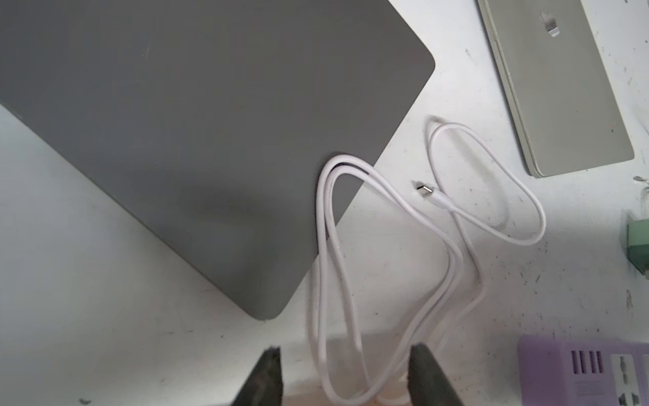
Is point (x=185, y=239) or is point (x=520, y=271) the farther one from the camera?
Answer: Point (x=520, y=271).
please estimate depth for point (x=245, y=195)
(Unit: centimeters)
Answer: 16.7 cm.
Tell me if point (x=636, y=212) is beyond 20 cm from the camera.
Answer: Yes.
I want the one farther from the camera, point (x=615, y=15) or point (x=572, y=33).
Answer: Point (x=615, y=15).
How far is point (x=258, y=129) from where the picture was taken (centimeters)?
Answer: 17.6 cm.
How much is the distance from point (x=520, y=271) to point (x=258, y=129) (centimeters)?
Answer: 22.6 cm.
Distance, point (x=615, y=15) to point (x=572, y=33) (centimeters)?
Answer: 22.0 cm.
